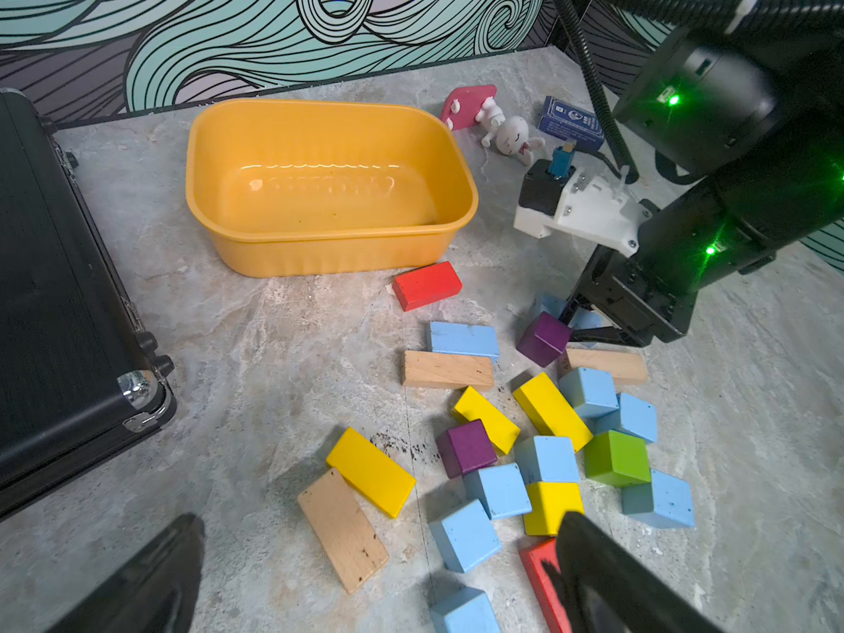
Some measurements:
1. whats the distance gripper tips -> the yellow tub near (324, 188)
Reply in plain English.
Close to 34.7 centimetres.
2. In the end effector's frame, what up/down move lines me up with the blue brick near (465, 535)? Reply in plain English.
Move 12.3 centimetres down.
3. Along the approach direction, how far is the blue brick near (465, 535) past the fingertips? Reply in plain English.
8.0 centimetres in the pointing direction.
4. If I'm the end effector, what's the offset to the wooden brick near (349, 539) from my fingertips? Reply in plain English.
1.8 centimetres to the left, 11.5 centimetres down and 7.2 centimetres forward.
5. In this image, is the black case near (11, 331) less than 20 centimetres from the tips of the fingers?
nope
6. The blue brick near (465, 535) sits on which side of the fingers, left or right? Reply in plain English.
Right, judging by the image.
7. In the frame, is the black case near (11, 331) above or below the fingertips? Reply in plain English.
The black case near (11, 331) appears above the fingertips in the frame.
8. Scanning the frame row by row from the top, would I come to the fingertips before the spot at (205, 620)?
Yep.
